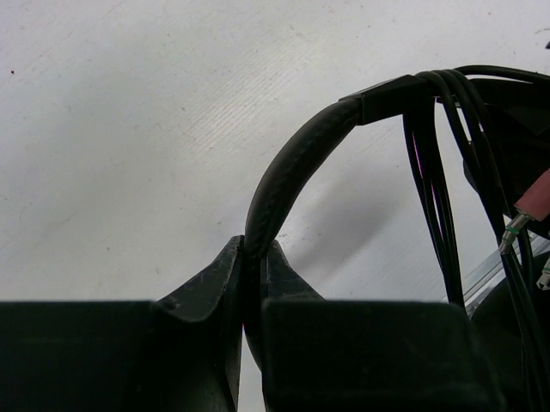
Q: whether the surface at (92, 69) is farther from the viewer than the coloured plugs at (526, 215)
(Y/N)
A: Y
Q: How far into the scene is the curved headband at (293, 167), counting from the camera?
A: 121 mm
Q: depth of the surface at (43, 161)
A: 266 mm
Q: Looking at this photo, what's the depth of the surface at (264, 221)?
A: 121 mm
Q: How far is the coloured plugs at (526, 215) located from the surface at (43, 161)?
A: 311 mm
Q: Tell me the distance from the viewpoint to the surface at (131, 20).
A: 263 mm
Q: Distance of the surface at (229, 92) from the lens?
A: 281 mm
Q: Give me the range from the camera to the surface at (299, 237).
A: 304 mm
